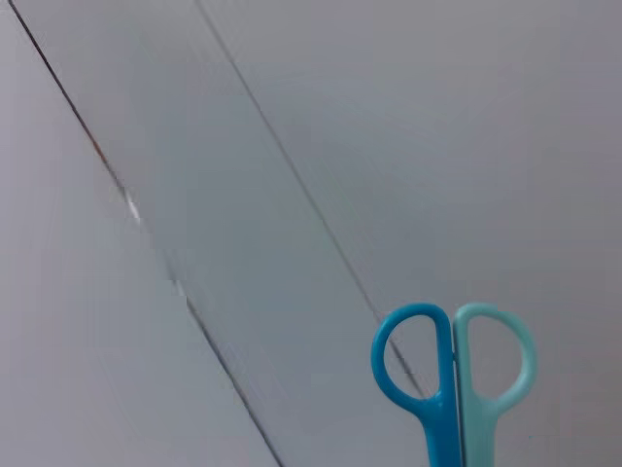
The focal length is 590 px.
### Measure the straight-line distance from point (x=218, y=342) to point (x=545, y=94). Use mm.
About 528 mm.

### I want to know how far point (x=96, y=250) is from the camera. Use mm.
About 800 mm.

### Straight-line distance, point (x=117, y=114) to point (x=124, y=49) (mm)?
About 87 mm.

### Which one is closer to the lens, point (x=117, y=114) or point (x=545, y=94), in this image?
Point (x=545, y=94).

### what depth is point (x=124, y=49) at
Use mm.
About 715 mm.

